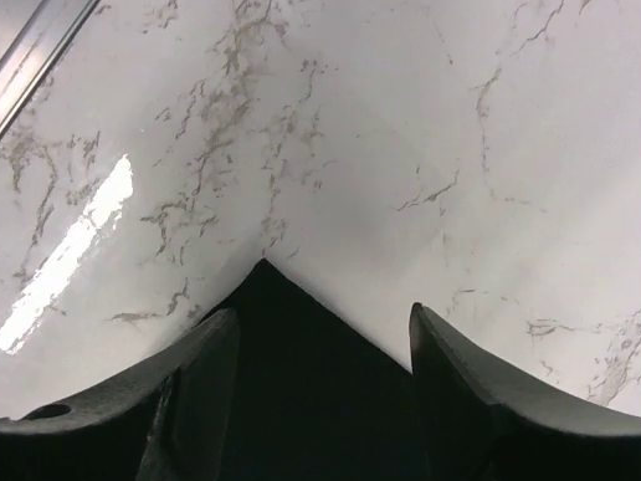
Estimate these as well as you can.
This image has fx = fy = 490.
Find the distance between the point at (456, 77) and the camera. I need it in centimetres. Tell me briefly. Roughly 14.8 cm from the viewpoint.
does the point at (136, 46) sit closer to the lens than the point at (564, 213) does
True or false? true
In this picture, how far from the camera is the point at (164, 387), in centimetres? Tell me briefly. Depth: 8.6 cm.
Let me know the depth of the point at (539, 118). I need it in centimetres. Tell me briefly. It's about 15.7 cm away.
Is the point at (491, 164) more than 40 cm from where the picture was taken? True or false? false
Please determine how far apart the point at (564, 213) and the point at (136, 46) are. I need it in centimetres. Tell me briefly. Looks like 14.6 cm.
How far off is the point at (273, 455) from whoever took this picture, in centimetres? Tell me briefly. Approximately 16.8 cm.
